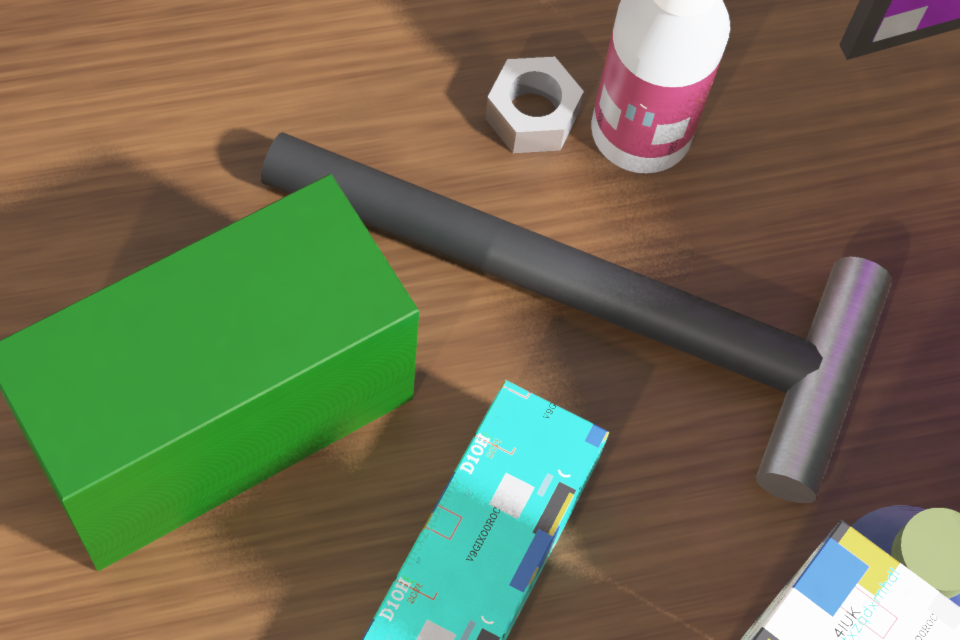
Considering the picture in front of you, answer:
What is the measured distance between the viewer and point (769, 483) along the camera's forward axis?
2.529 feet

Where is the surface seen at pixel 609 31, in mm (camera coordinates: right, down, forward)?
(62, -139, 868)

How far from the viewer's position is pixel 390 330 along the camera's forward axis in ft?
2.291

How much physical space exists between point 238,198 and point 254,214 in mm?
115

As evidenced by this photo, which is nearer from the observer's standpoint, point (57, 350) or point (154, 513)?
point (57, 350)

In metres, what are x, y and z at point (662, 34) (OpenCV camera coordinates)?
(0.075, -0.118, 0.744)

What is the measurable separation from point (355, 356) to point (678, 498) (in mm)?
166

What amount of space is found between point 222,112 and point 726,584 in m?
0.315

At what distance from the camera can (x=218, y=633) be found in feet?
2.436

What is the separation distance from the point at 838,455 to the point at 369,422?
20.5 cm

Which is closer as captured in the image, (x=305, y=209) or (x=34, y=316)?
(x=305, y=209)

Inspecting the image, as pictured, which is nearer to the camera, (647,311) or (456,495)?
(456,495)

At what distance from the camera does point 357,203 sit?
800 millimetres

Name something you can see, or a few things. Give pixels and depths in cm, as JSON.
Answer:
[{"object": "hammer", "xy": [637, 303], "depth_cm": 78.6}]

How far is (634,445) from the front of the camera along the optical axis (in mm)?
786

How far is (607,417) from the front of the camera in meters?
0.790

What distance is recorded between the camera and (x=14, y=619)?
74.0cm

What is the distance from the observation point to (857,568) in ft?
1.877
